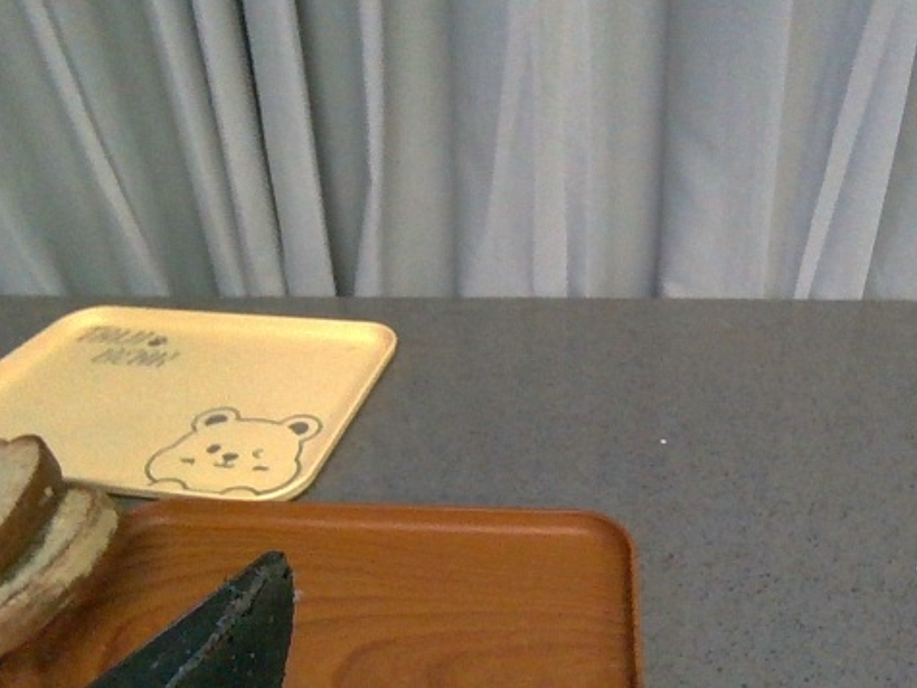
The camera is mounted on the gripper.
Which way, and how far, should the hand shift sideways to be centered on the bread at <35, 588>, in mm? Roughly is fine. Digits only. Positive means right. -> -230
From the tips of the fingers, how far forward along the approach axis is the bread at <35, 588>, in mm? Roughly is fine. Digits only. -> 168
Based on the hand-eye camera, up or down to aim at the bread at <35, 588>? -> down
